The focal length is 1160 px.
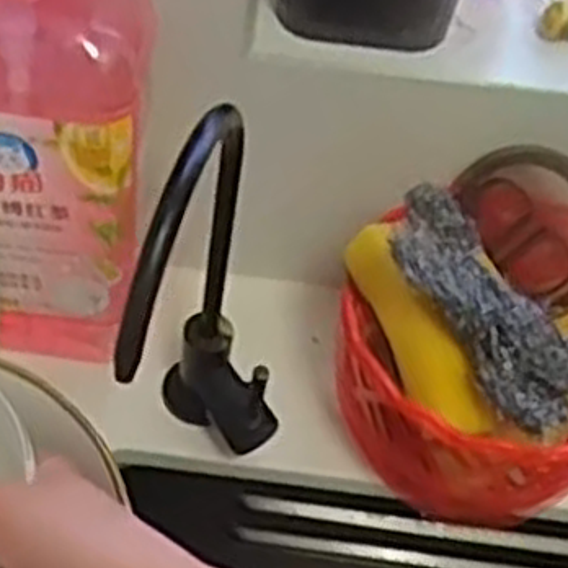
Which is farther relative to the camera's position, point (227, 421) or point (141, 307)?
point (227, 421)

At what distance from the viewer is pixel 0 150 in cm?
49.7

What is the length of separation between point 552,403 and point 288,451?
147 millimetres

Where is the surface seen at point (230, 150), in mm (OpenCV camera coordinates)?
(-21, -53, 463)

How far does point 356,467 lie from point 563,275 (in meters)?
0.14

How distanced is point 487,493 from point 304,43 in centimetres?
22.8

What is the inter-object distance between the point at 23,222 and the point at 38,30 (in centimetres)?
9.0

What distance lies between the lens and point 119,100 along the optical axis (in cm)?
48.2

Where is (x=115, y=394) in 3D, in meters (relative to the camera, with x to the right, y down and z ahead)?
(-0.090, 0.059, 0.609)

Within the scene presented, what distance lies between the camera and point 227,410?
22.39 inches

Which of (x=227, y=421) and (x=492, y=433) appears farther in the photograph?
(x=227, y=421)

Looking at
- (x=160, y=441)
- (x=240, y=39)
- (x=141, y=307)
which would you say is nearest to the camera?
(x=141, y=307)

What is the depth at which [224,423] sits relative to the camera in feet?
1.86

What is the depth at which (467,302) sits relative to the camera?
0.49m

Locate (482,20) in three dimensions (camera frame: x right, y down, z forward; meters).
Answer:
(0.094, -0.126, 0.569)

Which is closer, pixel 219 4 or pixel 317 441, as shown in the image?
pixel 219 4

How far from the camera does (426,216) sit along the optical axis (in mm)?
518

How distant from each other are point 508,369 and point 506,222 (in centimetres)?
12.3

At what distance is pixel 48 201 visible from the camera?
51.8 cm

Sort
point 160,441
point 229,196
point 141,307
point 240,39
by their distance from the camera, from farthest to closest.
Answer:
1. point 160,441
2. point 240,39
3. point 229,196
4. point 141,307

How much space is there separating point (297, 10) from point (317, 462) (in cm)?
22.6

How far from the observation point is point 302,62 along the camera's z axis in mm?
551

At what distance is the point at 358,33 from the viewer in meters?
0.55
